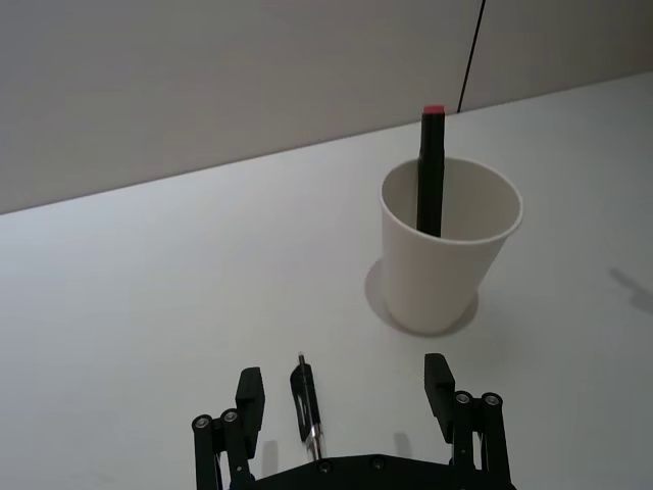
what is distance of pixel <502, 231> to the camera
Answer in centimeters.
~26.3 cm.

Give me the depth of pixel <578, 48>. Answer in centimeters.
~57.2 cm.

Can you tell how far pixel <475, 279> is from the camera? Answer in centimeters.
~27.4 cm.

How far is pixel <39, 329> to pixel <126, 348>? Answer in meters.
~0.079 m.

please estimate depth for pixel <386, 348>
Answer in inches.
~12.7 in.

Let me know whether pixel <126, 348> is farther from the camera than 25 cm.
Yes.

